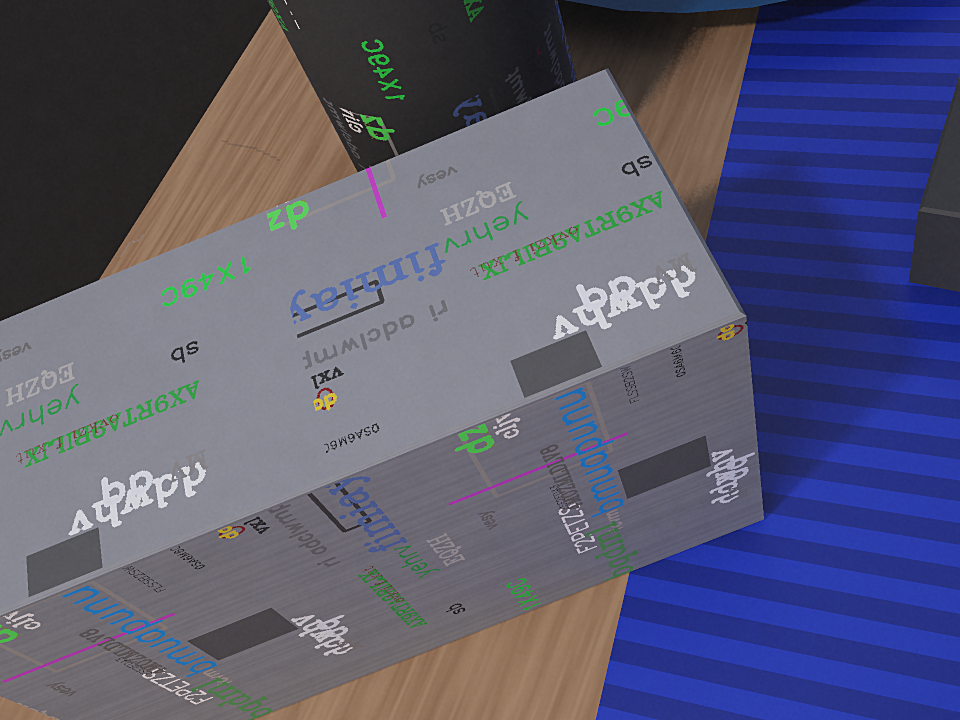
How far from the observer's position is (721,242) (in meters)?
0.299

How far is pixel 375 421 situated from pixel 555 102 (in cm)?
7.5

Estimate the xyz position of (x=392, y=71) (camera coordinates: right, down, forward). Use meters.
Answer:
(-0.021, -0.069, 0.260)

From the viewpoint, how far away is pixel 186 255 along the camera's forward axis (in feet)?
0.724

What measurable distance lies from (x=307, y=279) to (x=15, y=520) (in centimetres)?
6.9

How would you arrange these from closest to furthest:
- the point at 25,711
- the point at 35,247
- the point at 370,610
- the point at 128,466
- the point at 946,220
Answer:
the point at 128,466 → the point at 370,610 → the point at 946,220 → the point at 25,711 → the point at 35,247

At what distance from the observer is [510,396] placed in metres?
0.185

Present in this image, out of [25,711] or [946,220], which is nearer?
[946,220]

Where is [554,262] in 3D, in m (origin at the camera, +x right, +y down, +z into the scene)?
(0.013, -0.018, 0.197)

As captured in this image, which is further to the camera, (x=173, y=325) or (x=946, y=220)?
(x=946, y=220)

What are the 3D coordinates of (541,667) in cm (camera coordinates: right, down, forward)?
(1.4, 7.1, 25.2)

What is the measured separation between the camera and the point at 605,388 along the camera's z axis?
187 mm

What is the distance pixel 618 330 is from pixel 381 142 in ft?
0.401

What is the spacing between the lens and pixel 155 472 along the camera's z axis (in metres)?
0.195

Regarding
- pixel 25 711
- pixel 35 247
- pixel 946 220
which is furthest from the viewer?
pixel 35 247

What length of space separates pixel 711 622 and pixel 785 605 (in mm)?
17

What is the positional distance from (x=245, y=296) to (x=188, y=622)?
64 millimetres

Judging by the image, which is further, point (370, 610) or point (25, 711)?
point (25, 711)

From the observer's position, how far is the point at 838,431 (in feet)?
0.861

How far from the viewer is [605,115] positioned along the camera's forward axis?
0.212 m

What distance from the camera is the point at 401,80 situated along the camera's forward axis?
26.3cm

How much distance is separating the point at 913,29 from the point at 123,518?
261 millimetres

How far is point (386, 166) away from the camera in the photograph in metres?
0.219
